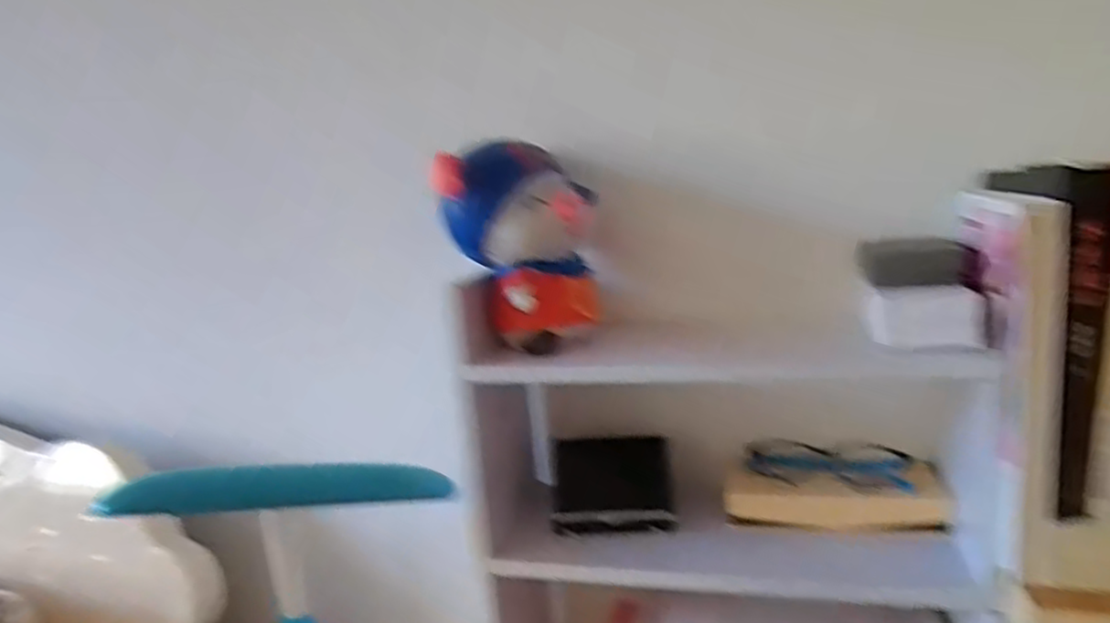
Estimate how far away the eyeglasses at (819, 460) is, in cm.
60.5
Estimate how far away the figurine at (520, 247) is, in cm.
58.7
